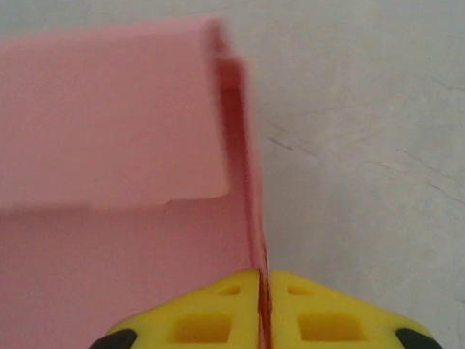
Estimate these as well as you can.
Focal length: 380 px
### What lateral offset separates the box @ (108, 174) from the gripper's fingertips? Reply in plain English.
3.6 cm left or so.

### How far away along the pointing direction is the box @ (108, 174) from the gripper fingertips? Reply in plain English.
0.6 cm or so.

